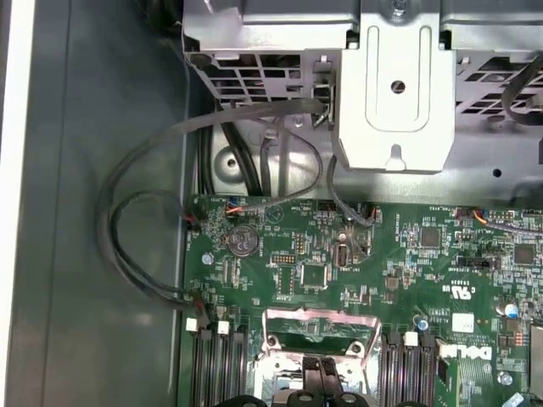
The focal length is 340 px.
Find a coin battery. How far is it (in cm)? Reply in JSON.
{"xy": [241, 240], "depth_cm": 22.3}
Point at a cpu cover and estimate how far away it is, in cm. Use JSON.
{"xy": [320, 315], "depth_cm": 22.2}
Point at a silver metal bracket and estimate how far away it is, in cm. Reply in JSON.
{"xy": [395, 93], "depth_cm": 14.4}
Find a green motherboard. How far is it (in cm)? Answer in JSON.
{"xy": [381, 271], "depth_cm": 22.0}
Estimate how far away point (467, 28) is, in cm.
14.3
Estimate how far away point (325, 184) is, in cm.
23.9
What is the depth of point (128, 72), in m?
0.155
